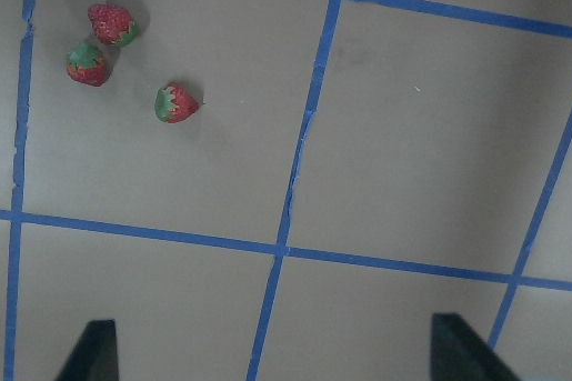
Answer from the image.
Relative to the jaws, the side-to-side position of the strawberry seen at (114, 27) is 103 mm left.
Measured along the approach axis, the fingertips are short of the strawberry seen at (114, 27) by 243 mm.
